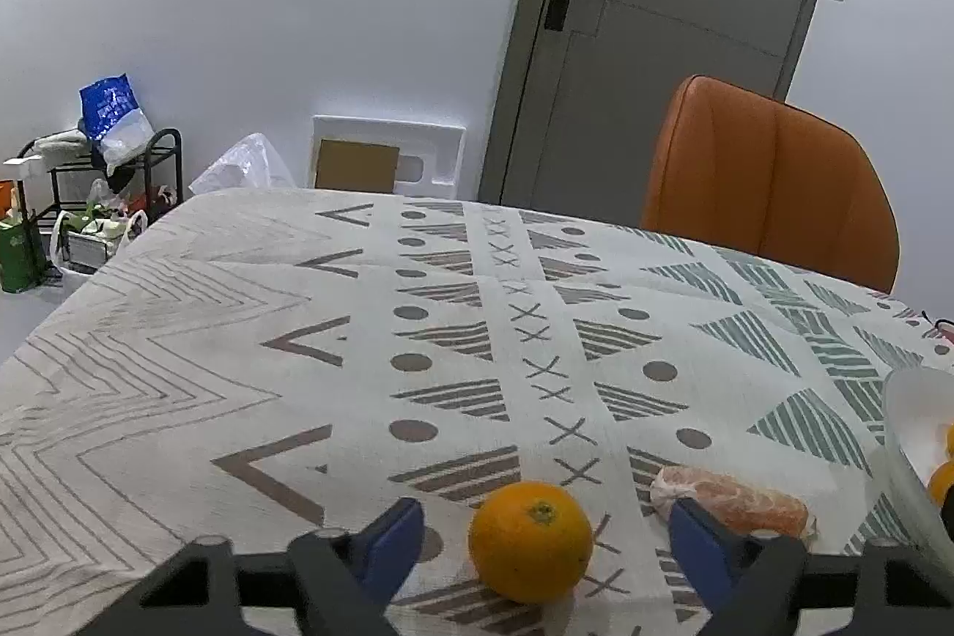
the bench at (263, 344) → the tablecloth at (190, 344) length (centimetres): 3.9
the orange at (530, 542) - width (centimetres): 3.8
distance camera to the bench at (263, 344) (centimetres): 23.4
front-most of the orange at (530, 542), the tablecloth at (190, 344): orange
